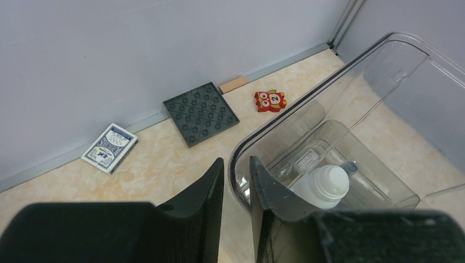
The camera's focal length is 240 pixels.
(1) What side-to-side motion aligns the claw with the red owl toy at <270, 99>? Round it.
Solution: Roughly 3 inches right.
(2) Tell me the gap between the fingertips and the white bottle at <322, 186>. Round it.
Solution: It's 5 inches.
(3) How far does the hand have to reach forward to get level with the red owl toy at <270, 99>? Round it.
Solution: 14 inches along the approach axis.
